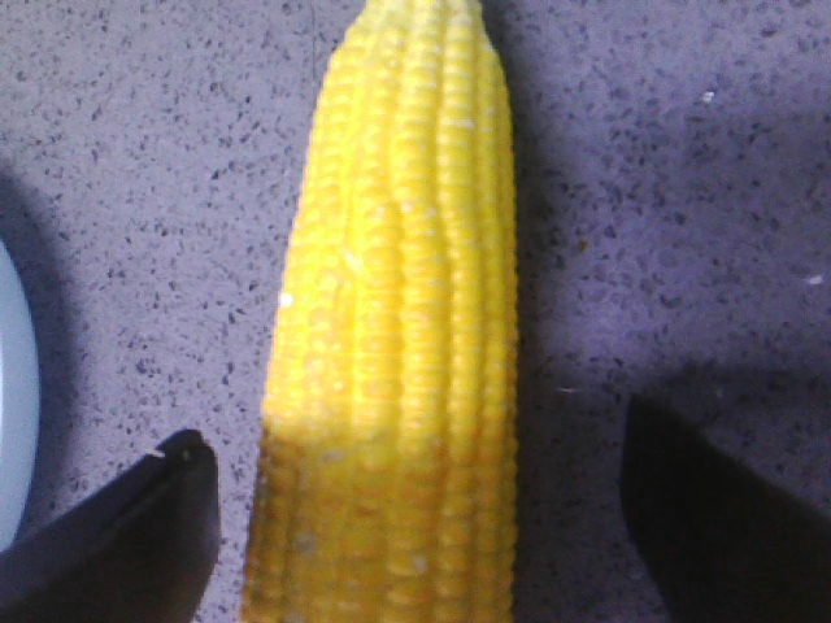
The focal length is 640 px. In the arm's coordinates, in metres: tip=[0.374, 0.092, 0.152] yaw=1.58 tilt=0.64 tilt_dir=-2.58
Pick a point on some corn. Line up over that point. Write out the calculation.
Corn: pixel (382, 522)
Where the gripper would land: (427, 472)
Gap right in the picture ≈ -0.003 m
Gap up in the picture ≈ -0.007 m
Picture right, in the arm's axes = (cos(yaw), sin(yaw)) = (cos(1.58), sin(1.58)) = (-0.009, 1.000)
Picture up, in the arm's axes = (-sin(yaw), cos(yaw)) = (-1.000, -0.009)
Move = gap right * picture right + gap up * picture up = -0.003 * (-0.009, 1.000) + (-0.007) * (-1.000, -0.009) = (0.007, -0.003) m
Goal = tip + move = (0.374, 0.092) + (0.007, -0.003) = (0.381, 0.089) m
Length of the move = sqrt(0.007^2 + (-0.003)^2) = 0.008 m
Already lined up (within 0.02 m)? 0.008 < 0.02, so yes
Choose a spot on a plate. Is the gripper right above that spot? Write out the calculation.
Plate: pixel (18, 464)
Where the gripper would land: (427, 472)
Gap right in the picture ≈ -0.127 m
Gap up in the picture ≈ -0.001 m
Picture right, in the arm's axes = (cos(yaw), sin(yaw)) = (cos(1.58), sin(1.58)) = (-0.009, 1.000)
Picture up, in the arm's axes = (-sin(yaw), cos(yaw)) = (-1.000, -0.009)
Move = gap right * picture right + gap up * picture up = -0.127 * (-0.009, 1.000) + (-0.001) * (-1.000, -0.009) = (0.002, -0.127) m
Goal = tip + move = (0.374, 0.092) + (0.002, -0.127) = (0.376, -0.035) m
Length of the move = sqrt(0.002^2 + (-0.127)^2) = 0.127 m
Lined up (within 0.02 m)? 0.127 >= 0.02, so no
